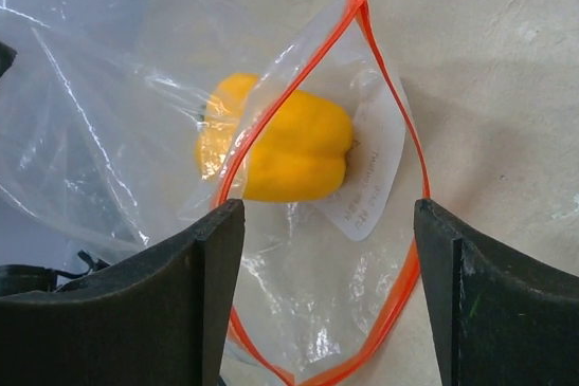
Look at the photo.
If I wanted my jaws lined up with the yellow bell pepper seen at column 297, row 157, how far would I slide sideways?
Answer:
0.7 inches left
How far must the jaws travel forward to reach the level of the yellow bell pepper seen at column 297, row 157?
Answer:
About 2.3 inches
